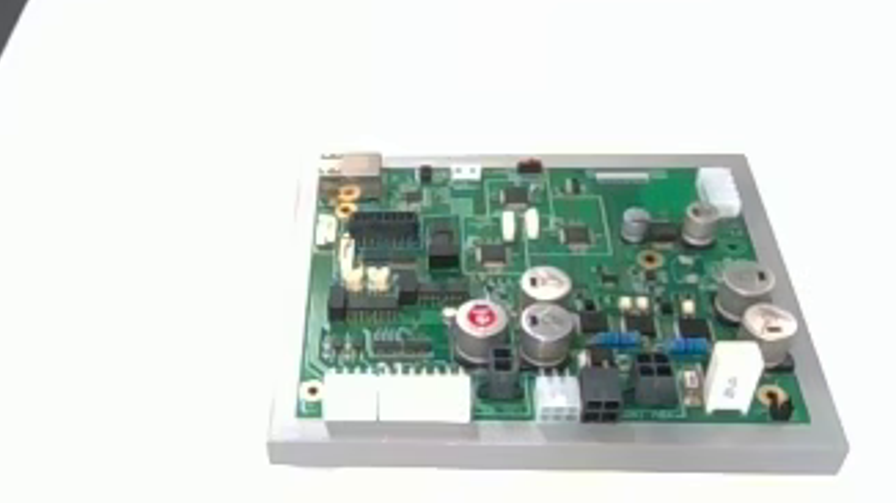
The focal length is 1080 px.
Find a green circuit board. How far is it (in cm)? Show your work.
Pixel: (383, 265)
Opposite edges: (308, 287), (717, 295)
Apparent span = sqrt((717 - 308)^2 + (295 - 287)^2) = 409 px
Actual span: about 16.1 cm
Depth = focal length * actual span / apparent span = 1080 * 16.1 / 409 = 42.5 cm
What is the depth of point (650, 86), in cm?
78.2
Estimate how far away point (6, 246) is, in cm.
69.0
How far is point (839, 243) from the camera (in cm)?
65.3
